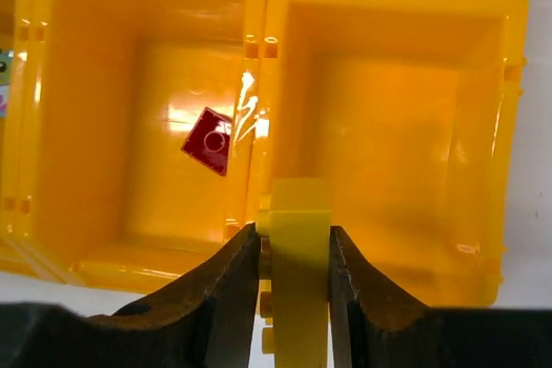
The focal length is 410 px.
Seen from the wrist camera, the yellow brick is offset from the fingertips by 3 mm right.
